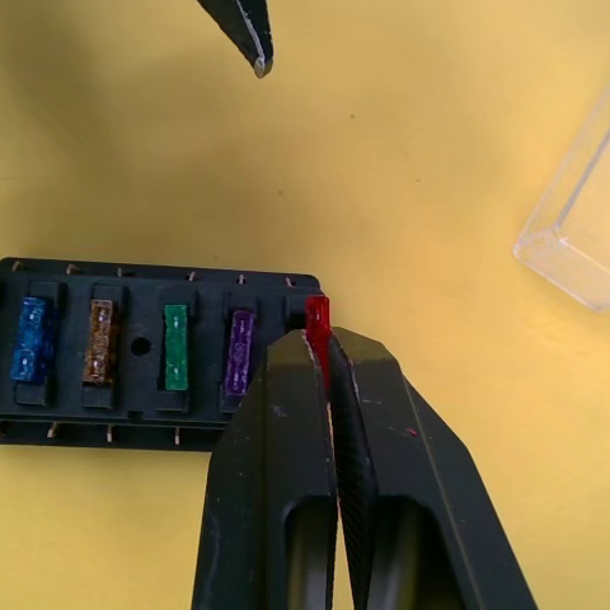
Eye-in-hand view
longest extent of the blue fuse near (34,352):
2.0 centimetres
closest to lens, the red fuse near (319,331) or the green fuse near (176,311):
the red fuse
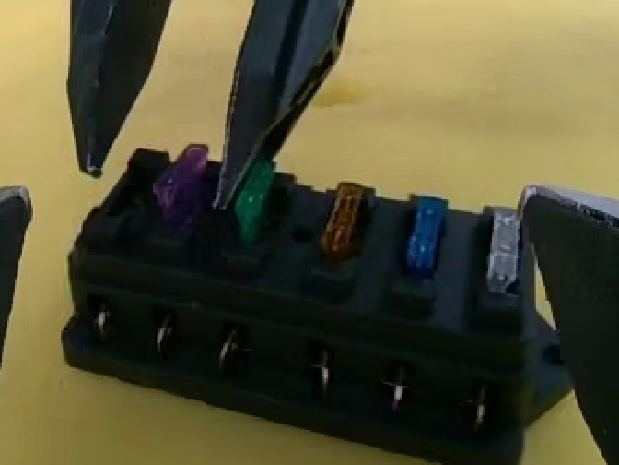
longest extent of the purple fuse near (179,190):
1.7 centimetres
